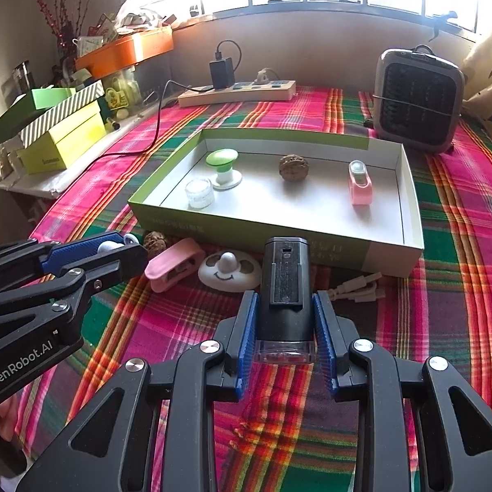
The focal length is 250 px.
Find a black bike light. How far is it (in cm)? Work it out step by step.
Position in the image: (285, 315)
Edge pixels: (259, 300), (310, 300)
Size in pixels = 310 - 259 = 51 px
Actual size ~ 2.3 cm
Distance from the camera = focal length * actual size / size in pixels = 250 * 2.3 / 51 = 11.3 cm
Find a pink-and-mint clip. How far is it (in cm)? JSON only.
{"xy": [181, 260], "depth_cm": 17.0}
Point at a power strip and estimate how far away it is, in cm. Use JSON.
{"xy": [276, 91], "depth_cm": 42.7}
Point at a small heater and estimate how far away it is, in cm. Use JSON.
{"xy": [419, 89], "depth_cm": 23.6}
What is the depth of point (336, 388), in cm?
6.6
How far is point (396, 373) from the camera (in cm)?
6.3
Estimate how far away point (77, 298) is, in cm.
7.4
